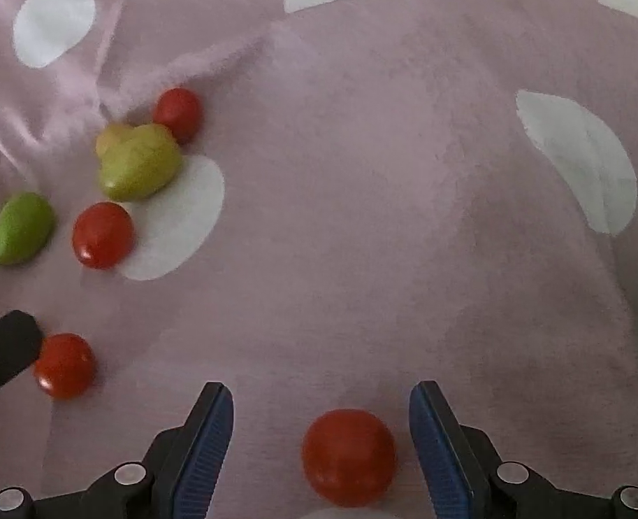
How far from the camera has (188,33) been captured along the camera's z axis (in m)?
0.223

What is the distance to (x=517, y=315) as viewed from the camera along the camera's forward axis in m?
0.120

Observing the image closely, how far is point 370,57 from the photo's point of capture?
0.606 feet

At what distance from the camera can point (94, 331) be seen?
17.7cm

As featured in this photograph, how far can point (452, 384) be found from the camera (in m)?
0.127

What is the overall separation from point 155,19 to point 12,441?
254 mm

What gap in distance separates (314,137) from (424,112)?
0.053m

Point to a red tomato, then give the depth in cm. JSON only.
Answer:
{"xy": [349, 455], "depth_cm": 10.9}

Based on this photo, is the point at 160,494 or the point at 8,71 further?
the point at 8,71

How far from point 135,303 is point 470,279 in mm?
138

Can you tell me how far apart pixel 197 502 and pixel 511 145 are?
0.136 m

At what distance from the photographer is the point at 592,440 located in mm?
89

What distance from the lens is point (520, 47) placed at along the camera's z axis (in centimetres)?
15.9

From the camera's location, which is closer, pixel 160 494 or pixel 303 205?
pixel 160 494

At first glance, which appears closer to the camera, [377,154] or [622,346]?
[622,346]

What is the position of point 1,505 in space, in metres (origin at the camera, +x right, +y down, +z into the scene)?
(-0.062, 0.046, 0.056)

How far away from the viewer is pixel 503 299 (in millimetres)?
126

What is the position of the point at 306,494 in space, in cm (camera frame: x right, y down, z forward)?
(-0.4, 7.5, 12.4)
